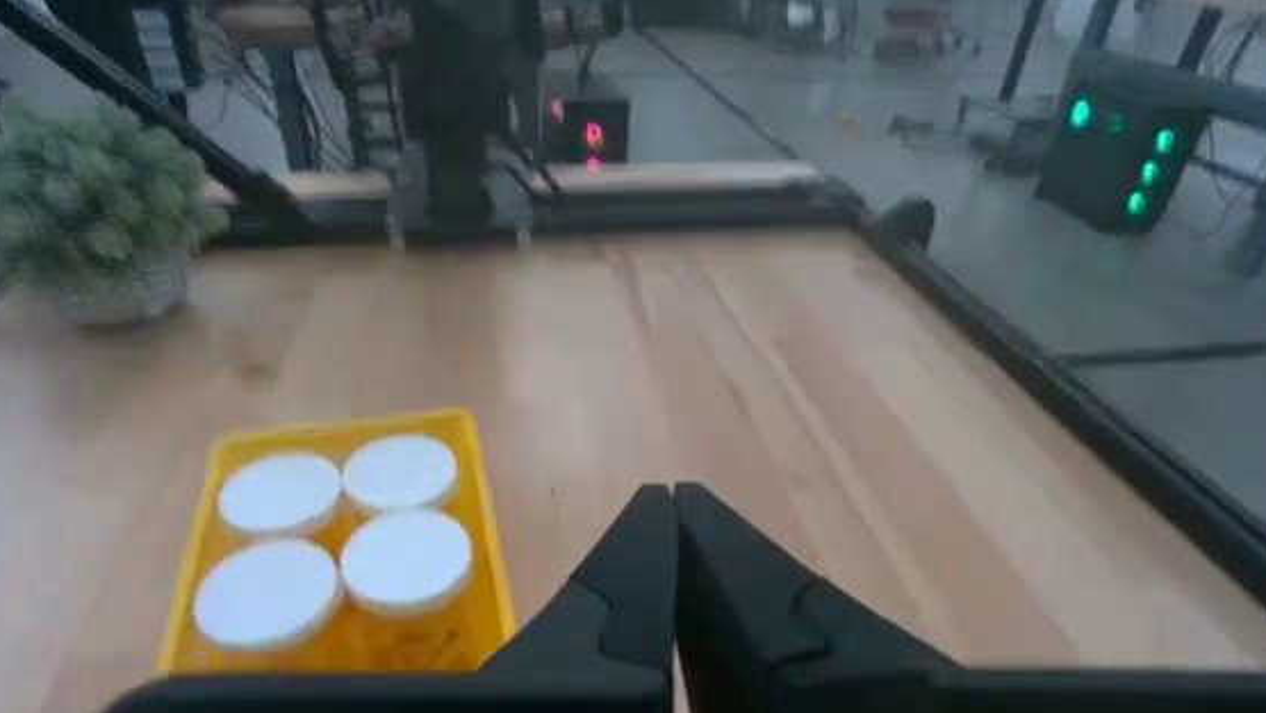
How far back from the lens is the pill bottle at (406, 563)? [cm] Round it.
About 25 centimeters from the camera.
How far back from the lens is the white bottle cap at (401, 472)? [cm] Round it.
About 29 centimeters from the camera.
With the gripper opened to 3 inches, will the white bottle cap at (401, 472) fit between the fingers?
yep
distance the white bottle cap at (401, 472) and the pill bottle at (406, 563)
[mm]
~50 millimeters
